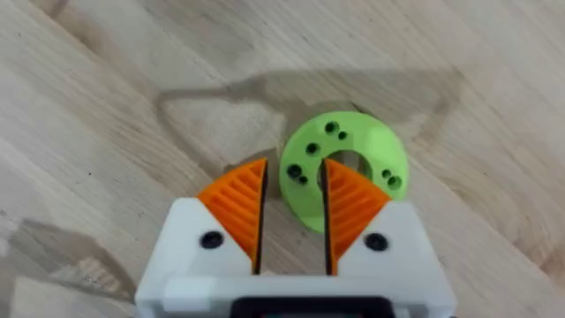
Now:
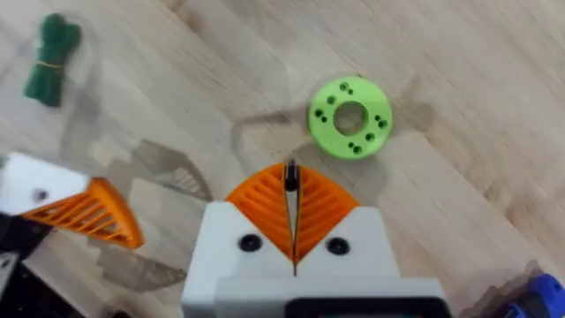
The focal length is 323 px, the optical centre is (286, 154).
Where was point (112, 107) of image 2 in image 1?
out of view
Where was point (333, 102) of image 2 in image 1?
[316, 152]
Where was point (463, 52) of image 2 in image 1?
[512, 63]
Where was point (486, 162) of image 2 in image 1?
[545, 222]
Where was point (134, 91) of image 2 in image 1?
[4, 146]
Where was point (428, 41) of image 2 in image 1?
[458, 47]
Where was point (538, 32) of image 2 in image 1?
out of view
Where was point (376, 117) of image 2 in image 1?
[384, 173]
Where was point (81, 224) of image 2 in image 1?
out of view
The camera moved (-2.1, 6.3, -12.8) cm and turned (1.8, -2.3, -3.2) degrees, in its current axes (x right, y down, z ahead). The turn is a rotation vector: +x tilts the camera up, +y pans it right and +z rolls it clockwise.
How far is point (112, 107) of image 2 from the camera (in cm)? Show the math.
Same point in image 1: out of view, so can't triangulate
Estimated depth ≈ 37.4 cm
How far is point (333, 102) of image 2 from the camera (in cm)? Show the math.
Same point in image 1: (316, 152)
Lens distortion: small
Without the rotation = (316, 152) rotated by (-1.8, 2.3, 3.2) degrees = (329, 164)
Shift in y = 164 - 102 = 62 px
Pixels from centre = 164 - 154 = 10 px
Depth = (focal length * move down - pixels from centre * move ahead) / shift = (323 * 6.3 - 10 * (-12.8)) / 62 = (2034.9 - (-128)) / 62 = 2162.9 / 62 = 34.9 cm
